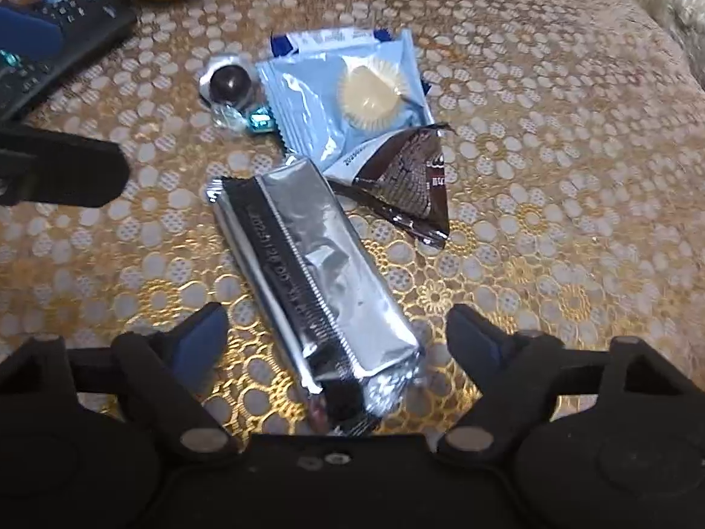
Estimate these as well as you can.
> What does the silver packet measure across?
1.7 inches
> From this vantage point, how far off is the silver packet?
5.9 inches
